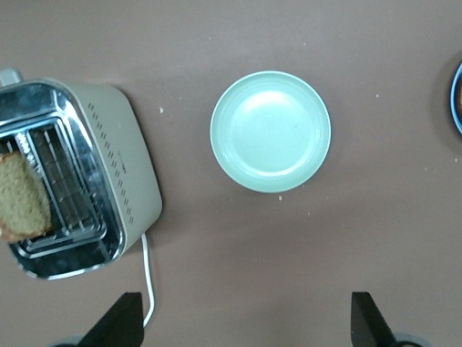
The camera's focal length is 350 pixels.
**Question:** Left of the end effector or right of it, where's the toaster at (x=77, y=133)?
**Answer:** I'd say left.

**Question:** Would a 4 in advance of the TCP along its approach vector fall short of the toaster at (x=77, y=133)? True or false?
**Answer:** True

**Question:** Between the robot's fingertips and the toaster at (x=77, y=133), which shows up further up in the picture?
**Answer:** The toaster at (x=77, y=133) is further up in the picture.

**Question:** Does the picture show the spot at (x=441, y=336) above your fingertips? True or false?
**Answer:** False.

